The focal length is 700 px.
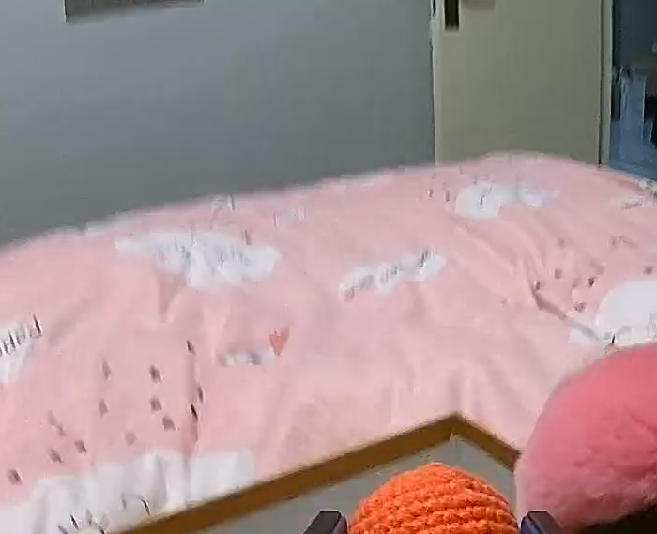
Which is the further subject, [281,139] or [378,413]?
[281,139]

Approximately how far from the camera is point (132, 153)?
202.1 centimetres

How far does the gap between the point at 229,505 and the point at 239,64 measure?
1922mm

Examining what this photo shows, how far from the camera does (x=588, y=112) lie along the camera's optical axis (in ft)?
8.146

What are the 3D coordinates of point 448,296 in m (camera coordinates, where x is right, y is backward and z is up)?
(0.135, -0.785, -0.032)

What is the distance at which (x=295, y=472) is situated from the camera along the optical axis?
0.334 meters

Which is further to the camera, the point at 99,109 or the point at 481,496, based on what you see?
the point at 99,109

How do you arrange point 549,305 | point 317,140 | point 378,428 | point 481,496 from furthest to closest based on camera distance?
point 317,140 > point 549,305 > point 378,428 > point 481,496

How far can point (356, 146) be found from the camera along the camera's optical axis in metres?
2.257

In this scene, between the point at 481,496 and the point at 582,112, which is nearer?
the point at 481,496

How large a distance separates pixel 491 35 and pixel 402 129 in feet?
1.472

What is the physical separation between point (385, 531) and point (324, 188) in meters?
1.319

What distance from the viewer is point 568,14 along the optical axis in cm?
233.2

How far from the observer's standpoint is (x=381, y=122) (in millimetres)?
2264

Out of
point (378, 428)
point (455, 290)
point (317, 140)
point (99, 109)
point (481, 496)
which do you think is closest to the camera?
point (481, 496)

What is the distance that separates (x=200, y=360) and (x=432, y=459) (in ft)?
1.148

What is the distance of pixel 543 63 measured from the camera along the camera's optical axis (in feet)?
7.731

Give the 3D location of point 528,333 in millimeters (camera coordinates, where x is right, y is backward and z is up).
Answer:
(180, -612, -59)

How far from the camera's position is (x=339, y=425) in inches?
19.18

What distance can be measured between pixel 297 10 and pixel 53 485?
188.7 cm

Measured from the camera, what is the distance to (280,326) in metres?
0.752

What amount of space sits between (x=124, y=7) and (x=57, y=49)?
22.7 cm

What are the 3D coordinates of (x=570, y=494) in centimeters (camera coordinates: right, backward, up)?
(5.6, -15.1, -5.3)
